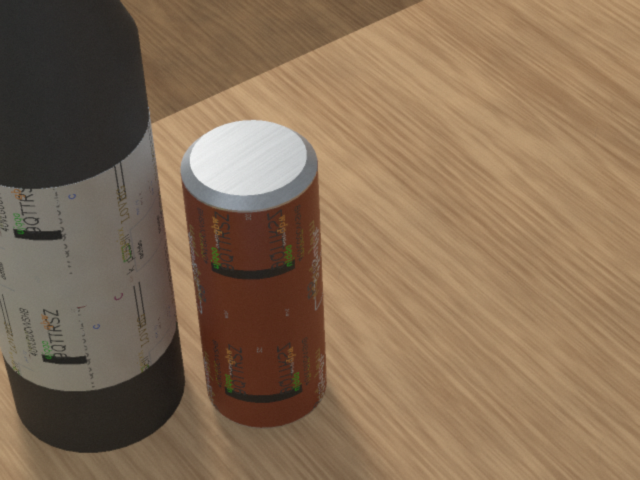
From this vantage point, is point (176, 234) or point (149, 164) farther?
point (176, 234)

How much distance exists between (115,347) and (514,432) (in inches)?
6.89

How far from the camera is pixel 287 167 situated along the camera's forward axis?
58.2 centimetres

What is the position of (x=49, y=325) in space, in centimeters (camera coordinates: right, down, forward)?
(-10.6, 3.4, 60.1)

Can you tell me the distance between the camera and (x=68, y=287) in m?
0.587

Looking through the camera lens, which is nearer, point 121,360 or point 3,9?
point 3,9

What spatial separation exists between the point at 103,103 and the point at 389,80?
324mm

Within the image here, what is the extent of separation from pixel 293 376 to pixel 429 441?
6.7 cm

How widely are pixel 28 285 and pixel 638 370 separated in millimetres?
273

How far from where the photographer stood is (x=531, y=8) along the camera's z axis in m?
0.887

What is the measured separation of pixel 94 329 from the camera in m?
0.605

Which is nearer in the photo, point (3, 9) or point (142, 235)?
point (3, 9)

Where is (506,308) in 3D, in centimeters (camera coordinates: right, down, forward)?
(8.7, 3.2, 71.0)

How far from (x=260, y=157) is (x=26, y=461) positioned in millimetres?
175

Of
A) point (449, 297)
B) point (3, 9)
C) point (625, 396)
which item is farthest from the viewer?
point (449, 297)

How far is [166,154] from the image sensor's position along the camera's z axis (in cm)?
80.0

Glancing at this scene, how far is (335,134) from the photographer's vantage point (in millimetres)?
808

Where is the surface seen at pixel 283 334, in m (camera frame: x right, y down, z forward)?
(-0.015, 0.038, 0.619)

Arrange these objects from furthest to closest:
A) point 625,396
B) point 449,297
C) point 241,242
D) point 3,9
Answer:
point 449,297, point 625,396, point 241,242, point 3,9

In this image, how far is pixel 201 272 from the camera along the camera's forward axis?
607 mm

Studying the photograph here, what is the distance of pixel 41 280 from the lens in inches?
23.01

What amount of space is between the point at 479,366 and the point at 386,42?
25.0 centimetres

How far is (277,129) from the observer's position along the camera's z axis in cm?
59.9
